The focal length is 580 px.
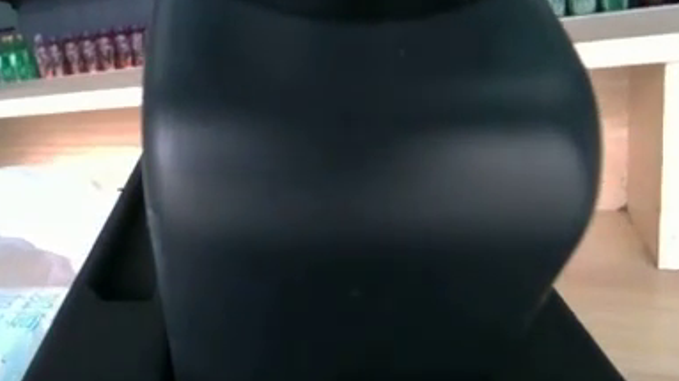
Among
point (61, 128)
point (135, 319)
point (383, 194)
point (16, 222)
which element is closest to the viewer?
point (383, 194)

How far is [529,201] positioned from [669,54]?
42.2 cm

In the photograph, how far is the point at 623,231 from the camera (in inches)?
22.05

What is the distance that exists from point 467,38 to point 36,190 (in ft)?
1.38

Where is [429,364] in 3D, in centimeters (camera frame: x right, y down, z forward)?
(1.0, 1.9, 6.9)

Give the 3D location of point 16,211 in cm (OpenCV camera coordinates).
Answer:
(-23.6, 1.7, 40.0)

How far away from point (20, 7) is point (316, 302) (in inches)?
98.40

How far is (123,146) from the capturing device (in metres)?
0.68

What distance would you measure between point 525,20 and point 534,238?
0.02m

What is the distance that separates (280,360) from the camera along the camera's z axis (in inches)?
2.59

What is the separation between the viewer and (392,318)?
2.43 inches

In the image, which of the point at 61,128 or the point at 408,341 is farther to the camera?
the point at 61,128

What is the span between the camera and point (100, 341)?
7.5cm

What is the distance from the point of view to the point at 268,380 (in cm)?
6.8

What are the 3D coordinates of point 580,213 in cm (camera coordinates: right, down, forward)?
(2.1, 0.2, 5.5)

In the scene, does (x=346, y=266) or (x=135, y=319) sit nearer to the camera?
(x=346, y=266)

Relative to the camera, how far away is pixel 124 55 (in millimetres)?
2030

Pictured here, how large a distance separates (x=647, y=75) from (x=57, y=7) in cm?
217.1

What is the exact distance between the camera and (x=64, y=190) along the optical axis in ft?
1.35

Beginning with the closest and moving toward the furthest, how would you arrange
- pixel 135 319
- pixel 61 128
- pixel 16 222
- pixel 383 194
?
pixel 383 194, pixel 135 319, pixel 16 222, pixel 61 128

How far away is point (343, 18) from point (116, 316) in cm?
5.2

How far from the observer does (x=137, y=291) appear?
3.31 inches

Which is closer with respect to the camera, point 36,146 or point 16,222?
point 16,222
